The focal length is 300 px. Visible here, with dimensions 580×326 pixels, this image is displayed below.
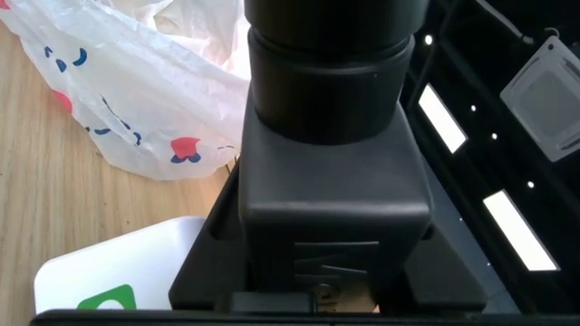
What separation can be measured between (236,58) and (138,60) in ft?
0.638

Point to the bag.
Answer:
(136, 100)

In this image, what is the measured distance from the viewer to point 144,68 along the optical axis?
0.430ft

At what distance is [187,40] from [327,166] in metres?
0.310

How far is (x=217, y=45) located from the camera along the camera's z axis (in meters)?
0.312

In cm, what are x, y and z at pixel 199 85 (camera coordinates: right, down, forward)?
(-4.4, -4.0, 14.8)

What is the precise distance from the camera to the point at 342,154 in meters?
0.064

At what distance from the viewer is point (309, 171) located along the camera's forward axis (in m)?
0.061

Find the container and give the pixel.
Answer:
[141,255]

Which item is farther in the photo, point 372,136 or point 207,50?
point 207,50

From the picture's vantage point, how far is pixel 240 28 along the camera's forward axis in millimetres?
318

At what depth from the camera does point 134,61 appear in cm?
12.7

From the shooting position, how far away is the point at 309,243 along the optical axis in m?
0.061

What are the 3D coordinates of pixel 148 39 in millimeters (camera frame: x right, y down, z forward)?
(-58, -52, 122)

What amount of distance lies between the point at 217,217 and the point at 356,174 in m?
0.044

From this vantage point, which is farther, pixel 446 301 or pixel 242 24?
pixel 242 24

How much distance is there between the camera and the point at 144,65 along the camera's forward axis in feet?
0.425

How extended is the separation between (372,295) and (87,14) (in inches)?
5.47

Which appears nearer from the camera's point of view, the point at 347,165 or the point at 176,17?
the point at 347,165
